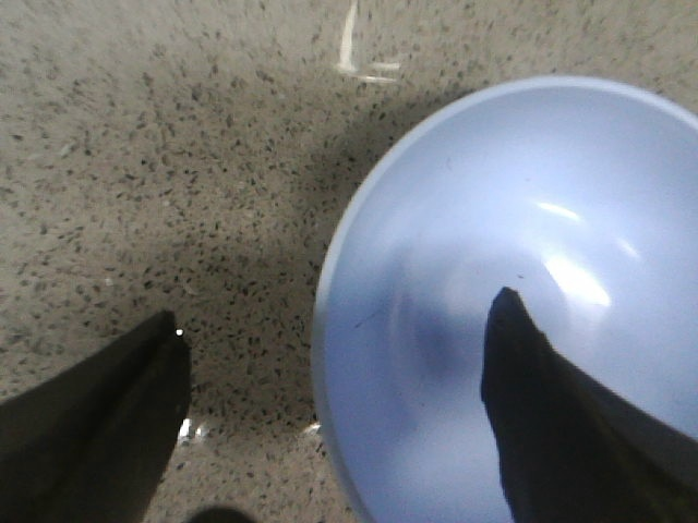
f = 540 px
How much distance separates the camera from the surface at column 373, row 81?
A) 1483 mm B) 187 mm C) 743 mm D) 372 mm
-> B
Judging by depth only, is the surface at column 407, row 87 nearer to the viewer than the surface at column 408, row 454?
A) No B) Yes
-> A
i need the depth for the surface at column 176, row 46
A) 115 mm B) 275 mm C) 178 mm D) 74 mm
-> C
Distance from the surface at column 22, row 272 to the surface at column 407, row 87?
A) 478 mm B) 137 mm C) 256 mm D) 894 mm
-> B
I'd like the distance from the camera to the surface at column 407, row 355.
A) 172 mm B) 100 mm
-> A
Is the surface at column 22, row 272 at less than 400 mm from the camera?
A) Yes B) No
-> A
In this image, is the surface at column 283, row 283 over 300 mm away from the camera?
A) No B) Yes
-> A
